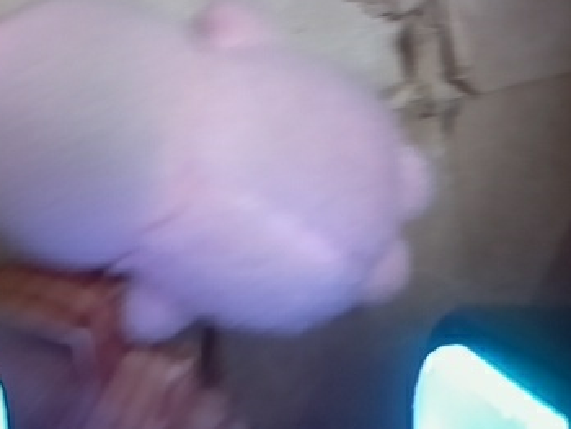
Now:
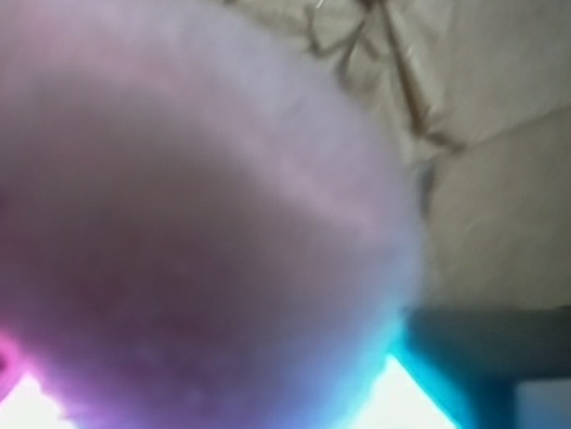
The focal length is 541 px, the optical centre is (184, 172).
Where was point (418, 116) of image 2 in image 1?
[451, 67]
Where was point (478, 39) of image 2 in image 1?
[497, 24]
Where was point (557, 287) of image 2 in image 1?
[525, 197]
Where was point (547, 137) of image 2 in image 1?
[532, 96]
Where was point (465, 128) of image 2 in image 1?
[480, 81]
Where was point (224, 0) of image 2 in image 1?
out of view
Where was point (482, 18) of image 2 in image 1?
[501, 11]
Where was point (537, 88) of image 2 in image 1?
[530, 63]
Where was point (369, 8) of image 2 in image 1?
out of view
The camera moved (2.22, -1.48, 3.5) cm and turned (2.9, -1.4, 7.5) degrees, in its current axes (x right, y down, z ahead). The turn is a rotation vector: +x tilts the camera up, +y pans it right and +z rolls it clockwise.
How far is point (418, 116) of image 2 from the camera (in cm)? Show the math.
Match in image 1: (451, 67)
Lens distortion: too large to triangulate
Depth ~ 6.9 cm
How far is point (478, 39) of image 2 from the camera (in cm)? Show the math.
Match in image 1: (497, 24)
Lens distortion: too large to triangulate
Depth ~ 6.9 cm
